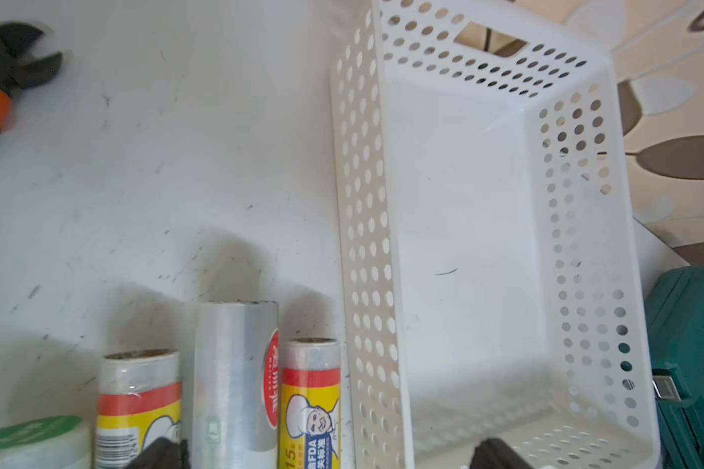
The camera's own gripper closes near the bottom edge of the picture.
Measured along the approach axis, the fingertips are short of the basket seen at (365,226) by 14.4 cm.
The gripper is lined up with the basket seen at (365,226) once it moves 2.4 cm to the right and 1.0 cm up.
